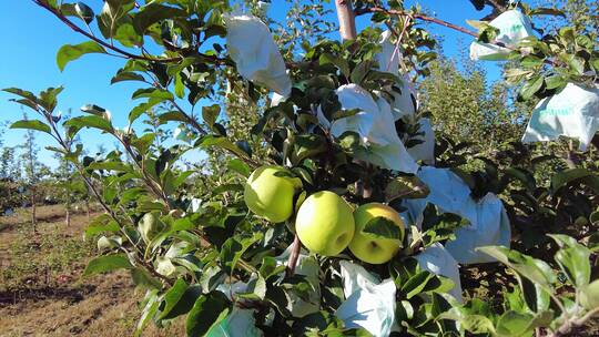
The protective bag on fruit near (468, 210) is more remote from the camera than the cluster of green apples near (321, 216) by 8.0 inches.
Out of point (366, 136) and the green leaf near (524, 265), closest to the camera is the green leaf near (524, 265).
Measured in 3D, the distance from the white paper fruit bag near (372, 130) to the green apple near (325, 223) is 6.0 inches.
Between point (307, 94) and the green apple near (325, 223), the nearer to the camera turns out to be the green apple near (325, 223).
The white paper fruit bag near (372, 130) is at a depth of 30.1 inches.
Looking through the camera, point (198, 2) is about 29.9 inches away.
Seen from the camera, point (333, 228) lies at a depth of 27.3 inches.
